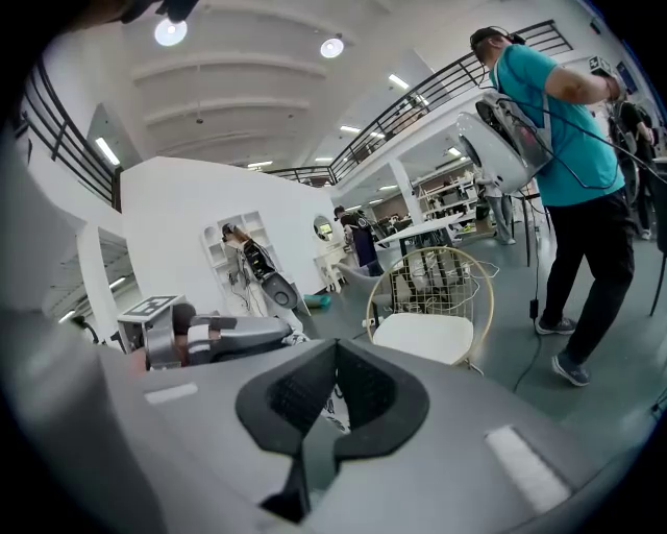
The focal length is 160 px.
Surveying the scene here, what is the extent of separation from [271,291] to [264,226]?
1.411 metres

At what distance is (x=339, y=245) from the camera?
9.661 ft

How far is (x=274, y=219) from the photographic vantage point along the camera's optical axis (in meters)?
2.478

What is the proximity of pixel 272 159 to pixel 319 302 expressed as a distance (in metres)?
7.124

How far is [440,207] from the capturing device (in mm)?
3255

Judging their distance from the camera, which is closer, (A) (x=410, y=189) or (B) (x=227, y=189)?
(B) (x=227, y=189)

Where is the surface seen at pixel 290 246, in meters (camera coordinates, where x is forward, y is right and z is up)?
(2.602, -0.785, 0.283)

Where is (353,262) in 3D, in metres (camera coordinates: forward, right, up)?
(3.007, 0.334, 0.019)

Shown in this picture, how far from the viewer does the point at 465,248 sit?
2209 mm

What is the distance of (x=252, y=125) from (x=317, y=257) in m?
5.296

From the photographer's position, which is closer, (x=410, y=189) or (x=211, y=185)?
(x=211, y=185)

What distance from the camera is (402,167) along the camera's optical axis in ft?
10.892

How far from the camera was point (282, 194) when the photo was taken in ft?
8.646

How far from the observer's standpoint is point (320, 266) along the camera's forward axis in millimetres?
2848

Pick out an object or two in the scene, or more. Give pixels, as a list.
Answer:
- chair [431,314]

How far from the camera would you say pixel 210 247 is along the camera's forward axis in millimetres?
1840

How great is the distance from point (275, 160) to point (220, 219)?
611.0 cm

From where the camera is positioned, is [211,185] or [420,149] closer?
[211,185]
